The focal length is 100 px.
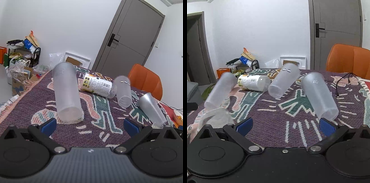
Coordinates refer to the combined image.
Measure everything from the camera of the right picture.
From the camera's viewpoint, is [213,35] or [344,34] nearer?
[344,34]

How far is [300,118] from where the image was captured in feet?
0.884

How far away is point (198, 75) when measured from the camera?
246.5cm

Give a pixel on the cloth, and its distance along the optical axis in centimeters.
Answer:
(268, 126), 25.7 centimeters

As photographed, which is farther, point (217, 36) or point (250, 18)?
point (217, 36)

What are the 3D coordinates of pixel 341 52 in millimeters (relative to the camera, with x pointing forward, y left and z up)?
(644, -464, 293)

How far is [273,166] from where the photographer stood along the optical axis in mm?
43

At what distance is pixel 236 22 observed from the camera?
1.656m

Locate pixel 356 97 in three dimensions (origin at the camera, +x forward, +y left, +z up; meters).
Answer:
(0.304, -0.283, -0.020)

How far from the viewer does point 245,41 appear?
1843 millimetres

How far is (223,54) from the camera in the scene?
215.2 centimetres

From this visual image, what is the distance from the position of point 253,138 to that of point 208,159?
203 mm

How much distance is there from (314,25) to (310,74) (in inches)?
57.78

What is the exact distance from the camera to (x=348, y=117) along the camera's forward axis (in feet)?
0.791

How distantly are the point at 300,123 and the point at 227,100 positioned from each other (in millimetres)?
288

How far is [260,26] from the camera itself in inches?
63.61

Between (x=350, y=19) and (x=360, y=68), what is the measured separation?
1.122 metres

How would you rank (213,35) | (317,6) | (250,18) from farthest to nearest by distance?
(213,35), (250,18), (317,6)
